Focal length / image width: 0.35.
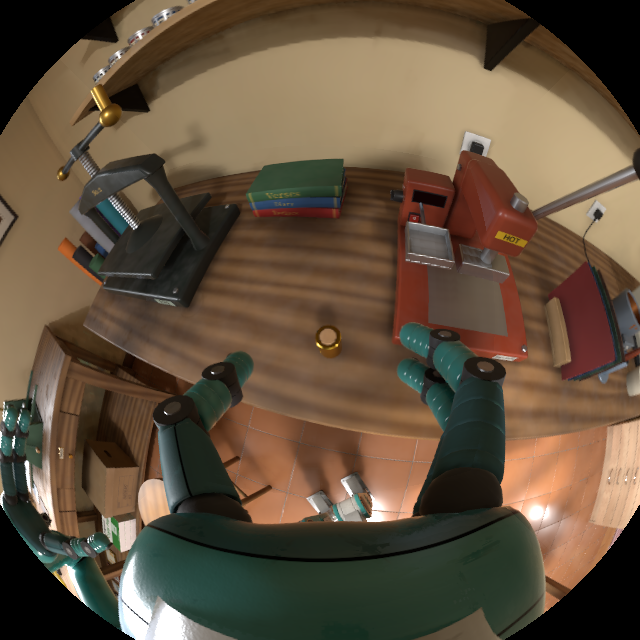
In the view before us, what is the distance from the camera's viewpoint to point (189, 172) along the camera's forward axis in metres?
0.670

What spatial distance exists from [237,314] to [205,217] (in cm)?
31.4

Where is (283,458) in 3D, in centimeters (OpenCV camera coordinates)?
(-19.3, 73.2, 101.0)

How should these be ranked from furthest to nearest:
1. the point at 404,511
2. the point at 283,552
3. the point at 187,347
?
the point at 404,511 → the point at 187,347 → the point at 283,552

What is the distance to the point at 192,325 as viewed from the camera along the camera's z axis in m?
0.398

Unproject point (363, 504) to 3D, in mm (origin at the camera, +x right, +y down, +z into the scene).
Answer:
(138, 587, 528)

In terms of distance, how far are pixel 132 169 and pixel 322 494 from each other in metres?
1.362

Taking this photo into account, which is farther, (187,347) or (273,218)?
(273,218)

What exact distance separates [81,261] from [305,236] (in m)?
1.170

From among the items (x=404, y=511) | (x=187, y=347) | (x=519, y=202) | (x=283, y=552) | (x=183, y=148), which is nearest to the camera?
(x=283, y=552)

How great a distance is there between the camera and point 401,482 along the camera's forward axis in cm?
88.0

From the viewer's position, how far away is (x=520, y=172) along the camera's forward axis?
1.230 feet

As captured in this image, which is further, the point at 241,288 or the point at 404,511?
the point at 404,511

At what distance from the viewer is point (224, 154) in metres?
0.595

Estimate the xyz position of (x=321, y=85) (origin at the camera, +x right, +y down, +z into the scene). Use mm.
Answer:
(4, -618, 351)

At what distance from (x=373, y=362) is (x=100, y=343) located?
5.983 ft

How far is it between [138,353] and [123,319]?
0.152 m

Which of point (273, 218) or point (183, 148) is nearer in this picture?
point (273, 218)

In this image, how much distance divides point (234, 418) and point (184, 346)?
93.3 centimetres

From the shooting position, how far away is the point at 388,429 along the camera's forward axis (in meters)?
0.283

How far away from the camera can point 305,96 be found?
1.274 ft

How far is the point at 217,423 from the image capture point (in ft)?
3.675

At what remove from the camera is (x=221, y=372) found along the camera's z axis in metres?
0.100
